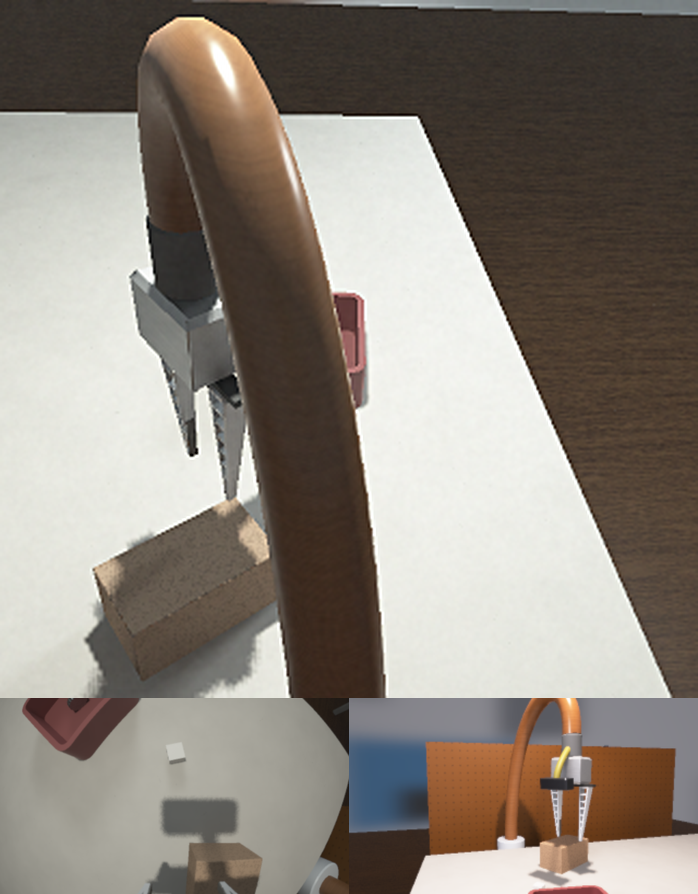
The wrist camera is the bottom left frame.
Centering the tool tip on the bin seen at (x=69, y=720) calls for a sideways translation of 163 mm left.
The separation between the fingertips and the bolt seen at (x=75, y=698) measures 254 mm.
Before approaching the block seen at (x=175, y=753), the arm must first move 7 mm left and 118 mm up.
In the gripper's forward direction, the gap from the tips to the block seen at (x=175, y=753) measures 68 mm.
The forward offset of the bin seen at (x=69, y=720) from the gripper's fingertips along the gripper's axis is 82 mm.
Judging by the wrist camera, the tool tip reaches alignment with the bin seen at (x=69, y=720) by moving up.
